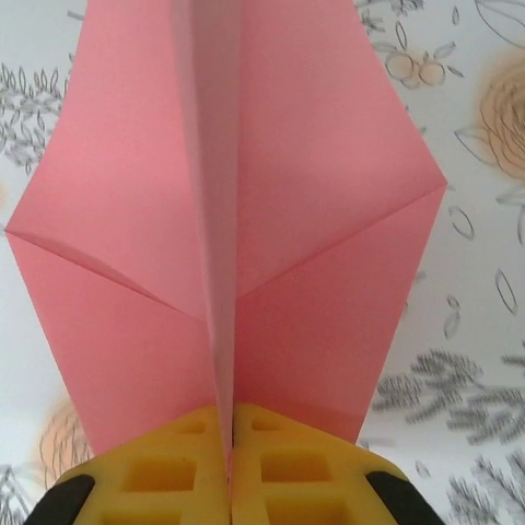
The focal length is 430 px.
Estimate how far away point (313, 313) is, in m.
0.086
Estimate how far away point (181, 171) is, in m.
0.084
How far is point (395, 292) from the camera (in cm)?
8.7
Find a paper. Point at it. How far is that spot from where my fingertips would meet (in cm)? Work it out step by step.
Where the fingertips would meet: at (228, 424), depth ≈ 9.3 cm
Paper: at (231, 199), depth ≈ 8.2 cm
Forward = object depth - fingertip depth = 8.2 - 9.3 = -1.1 cm
Right of the fingertips ≈ 0.0 cm
Down from the fingertips ≈ -4.8 cm
Distance = √(forward² + right² + down²) = √((-1.1)² + 0.0² + (-4.8)²) = 4.9 cm
